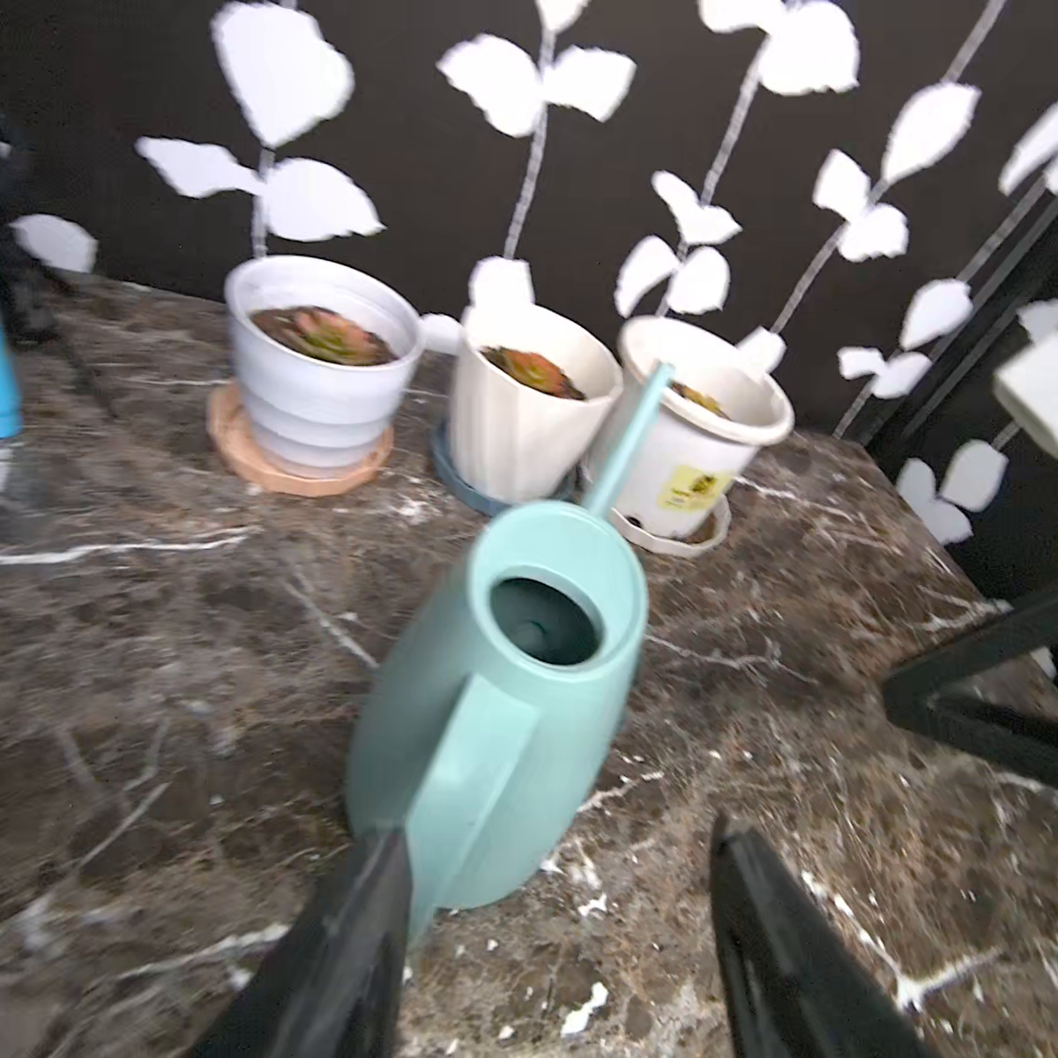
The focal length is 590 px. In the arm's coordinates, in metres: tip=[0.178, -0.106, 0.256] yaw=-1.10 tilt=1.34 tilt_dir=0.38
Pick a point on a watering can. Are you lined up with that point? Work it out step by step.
Watering can: pixel (580, 725)
Where the gripper would land if lowered vertically: below the picture
Offset right in the picture ~ 0.054 m
Offset up in the picture ~ 0.095 m
Picture right, in the arm's axes = (cos(yaw), sin(yaw)) = (cos(-1.10), sin(-1.10)) = (0.454, -0.891)
Picture up, in the arm's axes = (-sin(yaw), cos(yaw)) = (0.891, 0.454)
Move = offset right * picture right + offset up * picture up = 0.054 * (0.454, -0.891) + 0.095 * (0.891, 0.454) = (0.109, -0.005) m
New position = tip + move = (0.178, -0.106) + (0.109, -0.005) = (0.287, -0.111) m
Distance to move = sqrt(0.109**2 + (-0.005)**2) = 0.109 m
Lined up (within 0.02 m)? 0.109 >= 0.02, so no
